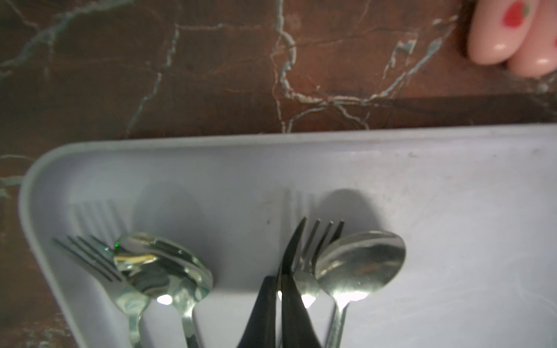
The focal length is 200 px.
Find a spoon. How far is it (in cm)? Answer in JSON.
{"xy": [161, 268], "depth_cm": 7.7}
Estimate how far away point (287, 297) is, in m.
0.08
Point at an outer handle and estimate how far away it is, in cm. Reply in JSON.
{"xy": [337, 325], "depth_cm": 10.5}
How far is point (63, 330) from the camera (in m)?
0.12
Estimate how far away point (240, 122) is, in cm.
7.9
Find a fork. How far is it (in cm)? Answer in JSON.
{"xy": [90, 253], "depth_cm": 8.4}
